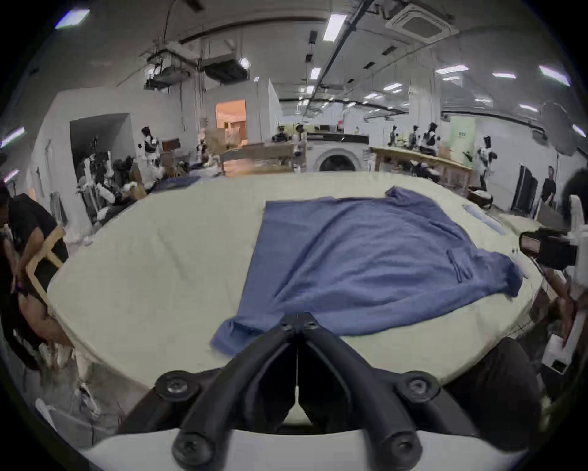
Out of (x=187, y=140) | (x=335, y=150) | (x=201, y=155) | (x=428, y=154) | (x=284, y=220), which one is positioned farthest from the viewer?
(x=187, y=140)

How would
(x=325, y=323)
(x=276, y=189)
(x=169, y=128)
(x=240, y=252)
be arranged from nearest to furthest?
(x=325, y=323), (x=240, y=252), (x=276, y=189), (x=169, y=128)

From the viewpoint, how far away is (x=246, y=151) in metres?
1.436

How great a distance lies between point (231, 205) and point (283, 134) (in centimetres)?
245.6

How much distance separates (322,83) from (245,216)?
8627 millimetres

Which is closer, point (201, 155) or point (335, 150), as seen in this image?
point (335, 150)

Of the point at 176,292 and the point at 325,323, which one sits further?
the point at 176,292

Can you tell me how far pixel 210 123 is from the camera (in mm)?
4904

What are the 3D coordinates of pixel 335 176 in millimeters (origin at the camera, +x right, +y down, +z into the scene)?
(232, -340, 941)

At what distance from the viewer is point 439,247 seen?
0.328m

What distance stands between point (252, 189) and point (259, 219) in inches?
12.30

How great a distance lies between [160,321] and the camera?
0.622ft

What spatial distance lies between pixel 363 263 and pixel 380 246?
0.075m

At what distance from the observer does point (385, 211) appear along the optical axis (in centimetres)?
48.4

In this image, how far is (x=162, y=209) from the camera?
0.574 meters

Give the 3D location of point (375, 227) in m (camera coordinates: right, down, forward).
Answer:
(0.202, -0.021, 0.404)

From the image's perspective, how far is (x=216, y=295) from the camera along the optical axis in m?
0.244

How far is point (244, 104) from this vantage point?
478.4 cm

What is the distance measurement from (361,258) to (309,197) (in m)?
0.361

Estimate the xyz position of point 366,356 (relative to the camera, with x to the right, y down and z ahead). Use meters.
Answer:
(0.084, 0.142, 0.163)

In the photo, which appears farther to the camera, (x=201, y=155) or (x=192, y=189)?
(x=201, y=155)

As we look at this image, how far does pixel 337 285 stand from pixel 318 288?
0.097 ft

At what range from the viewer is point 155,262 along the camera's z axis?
0.304 meters
